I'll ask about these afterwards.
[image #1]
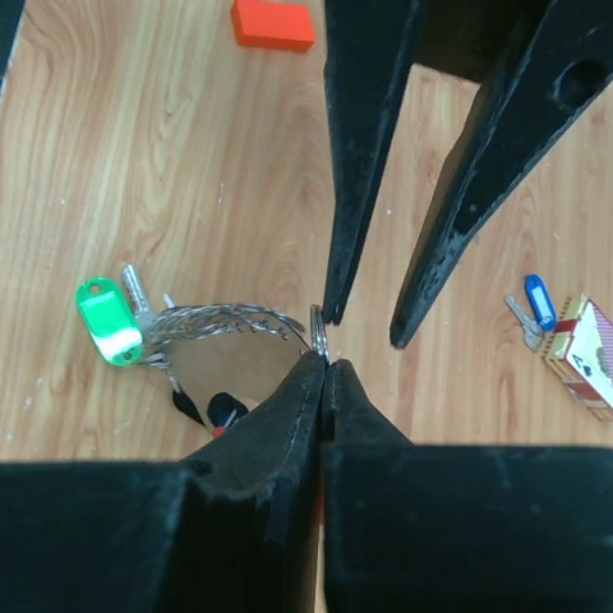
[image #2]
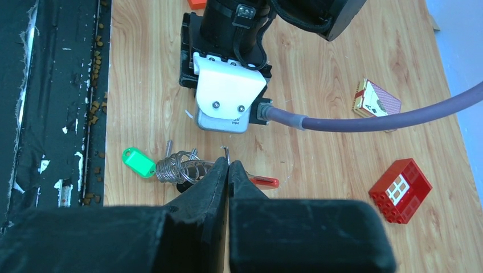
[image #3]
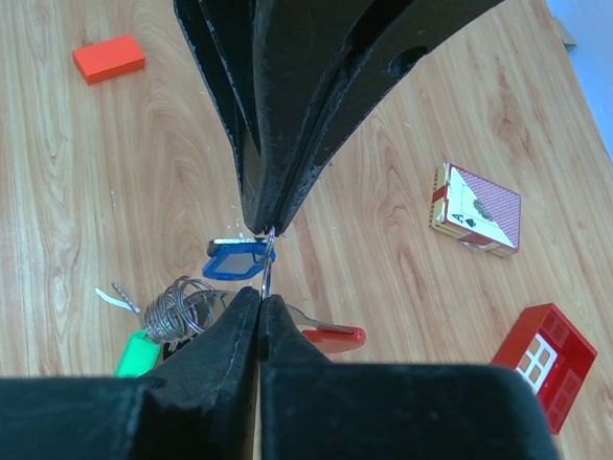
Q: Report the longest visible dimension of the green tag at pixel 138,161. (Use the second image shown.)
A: around 4.6 cm
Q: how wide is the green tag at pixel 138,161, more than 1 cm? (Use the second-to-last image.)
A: yes
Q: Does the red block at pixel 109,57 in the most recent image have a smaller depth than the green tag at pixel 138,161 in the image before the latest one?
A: no
